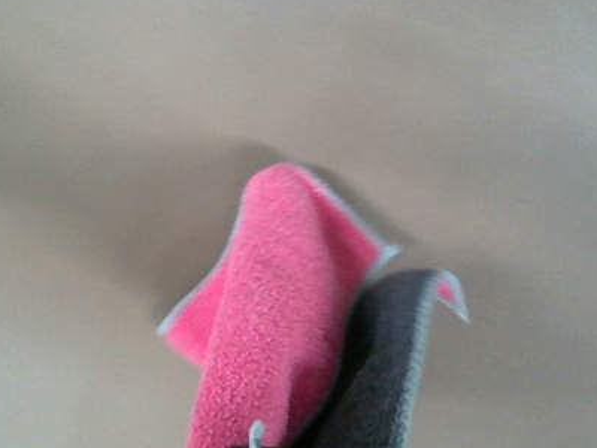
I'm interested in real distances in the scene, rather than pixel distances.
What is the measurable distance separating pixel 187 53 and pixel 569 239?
0.241 metres

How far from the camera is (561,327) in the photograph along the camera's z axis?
358 millimetres

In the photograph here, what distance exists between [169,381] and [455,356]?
194 mm

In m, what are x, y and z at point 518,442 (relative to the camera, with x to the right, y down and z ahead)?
(0.154, 0.153, 0.391)

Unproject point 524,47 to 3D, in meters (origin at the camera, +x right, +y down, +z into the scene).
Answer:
(0.116, -0.090, 0.303)

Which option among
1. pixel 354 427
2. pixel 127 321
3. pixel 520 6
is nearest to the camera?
pixel 354 427

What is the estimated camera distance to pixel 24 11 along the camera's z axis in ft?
1.026

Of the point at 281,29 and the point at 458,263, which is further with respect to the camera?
the point at 458,263

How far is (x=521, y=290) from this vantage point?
0.351 metres

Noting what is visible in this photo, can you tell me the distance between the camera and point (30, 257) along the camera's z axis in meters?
0.365

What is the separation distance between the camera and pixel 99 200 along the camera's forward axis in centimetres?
34.8

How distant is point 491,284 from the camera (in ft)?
1.151

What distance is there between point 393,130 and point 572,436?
249mm

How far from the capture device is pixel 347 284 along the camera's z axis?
0.961 ft

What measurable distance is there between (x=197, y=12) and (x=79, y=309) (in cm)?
20.1

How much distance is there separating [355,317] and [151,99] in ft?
0.537

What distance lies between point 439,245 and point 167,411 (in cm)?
22.1

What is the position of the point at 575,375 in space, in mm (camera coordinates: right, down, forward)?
(181, 99, 370)

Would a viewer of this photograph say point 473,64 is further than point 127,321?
No

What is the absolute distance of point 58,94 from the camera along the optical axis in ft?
1.074

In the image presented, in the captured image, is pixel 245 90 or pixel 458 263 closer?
pixel 245 90

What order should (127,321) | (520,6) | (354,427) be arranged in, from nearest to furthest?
(354,427), (520,6), (127,321)

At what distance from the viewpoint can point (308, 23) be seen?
1.005ft
